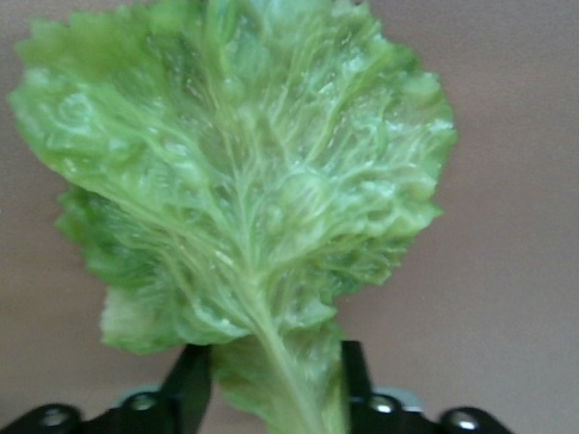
> Seen from the camera, which is farther off, the spot at pixel (442, 372) or the leaf at (234, 172)?
spot at pixel (442, 372)
> Can you tell me which is farther away, the spot at pixel (202, 427) or the spot at pixel (14, 168)?
spot at pixel (202, 427)
> whats closer to the camera the spot at pixel (105, 324) or the spot at pixel (152, 64)
spot at pixel (152, 64)
